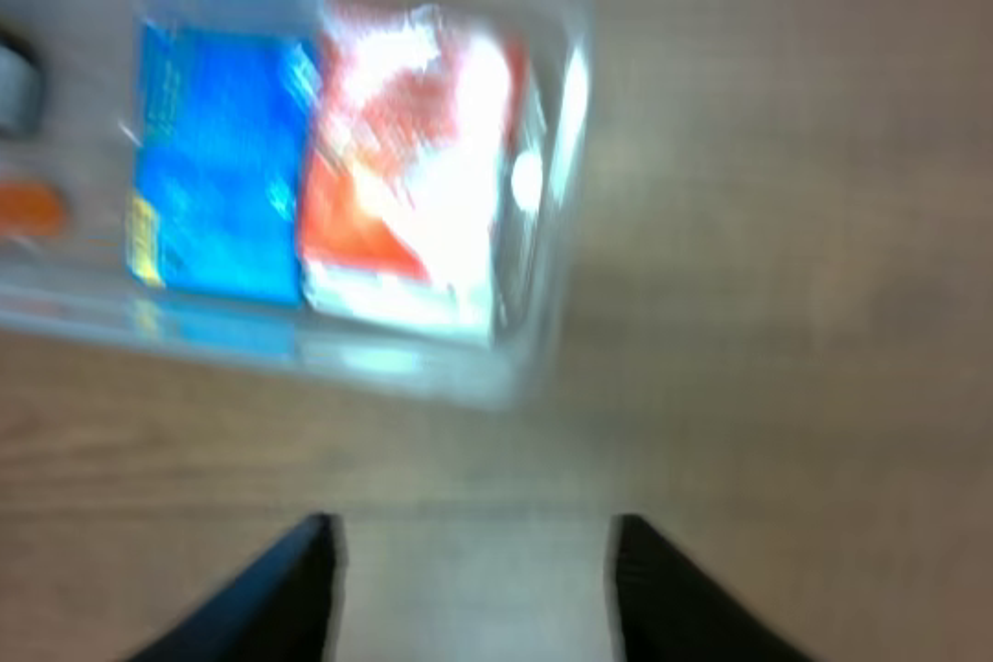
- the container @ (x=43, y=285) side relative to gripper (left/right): left
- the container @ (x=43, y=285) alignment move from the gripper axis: left: 233 mm; down: 42 mm
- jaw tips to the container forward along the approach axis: 231 mm
